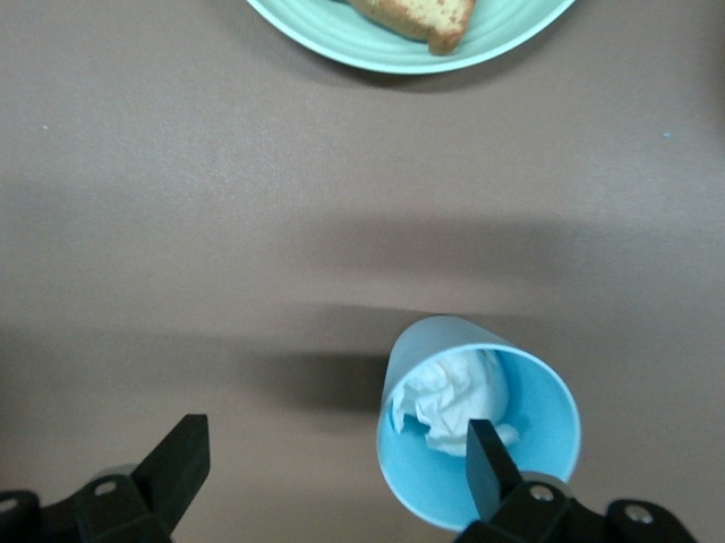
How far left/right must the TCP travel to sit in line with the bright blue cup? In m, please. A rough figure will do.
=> 0.04 metres right.
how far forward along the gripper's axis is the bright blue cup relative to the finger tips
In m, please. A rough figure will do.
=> Approx. 0.02 metres.
